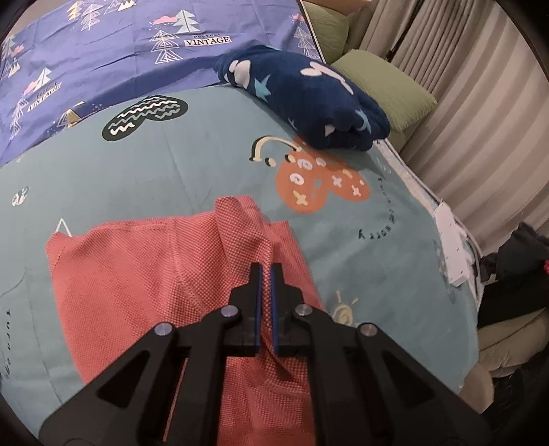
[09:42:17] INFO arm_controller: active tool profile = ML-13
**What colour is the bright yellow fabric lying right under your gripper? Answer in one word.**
Red

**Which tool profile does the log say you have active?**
The active tool profile is ML-13.

**Quick one: depth of the folded navy fleece blanket seen at (309, 100)?**
252 millimeters

**What's the camera depth reading for the spot at pixel (405, 228)?**
269 millimeters

**Which of the two, the spot at pixel (244, 272) or the teal printed bedspread seen at (192, 172), is further from the camera?**
the teal printed bedspread seen at (192, 172)

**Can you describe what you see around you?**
I'm looking down at a bed covered in a teal printed sheet, with a coral-red piece of fabric lying on it under my black gripper. Toward the far side there is a blue-purple printed cloth, a navy patterned bundle of fabric and some green cushions. Light-coloured curtains hang at the upper right.

**Which would the camera see as farther away: the spot at pixel (263, 161) or the spot at pixel (352, 254)?**
the spot at pixel (263, 161)

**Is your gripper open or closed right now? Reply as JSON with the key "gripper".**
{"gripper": "closed"}

